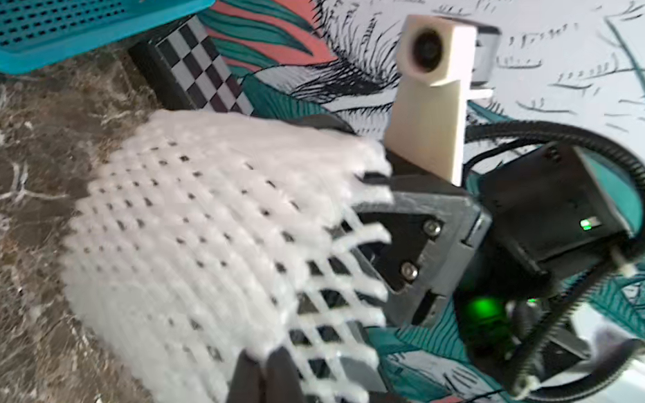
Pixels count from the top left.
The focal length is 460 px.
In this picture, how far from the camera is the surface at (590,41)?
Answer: 61.6 cm from the camera.
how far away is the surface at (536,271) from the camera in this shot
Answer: 30.4 cm from the camera.
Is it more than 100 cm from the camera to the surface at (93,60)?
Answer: no
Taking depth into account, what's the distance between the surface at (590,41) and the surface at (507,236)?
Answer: I get 44.7 cm.
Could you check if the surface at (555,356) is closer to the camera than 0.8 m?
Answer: yes
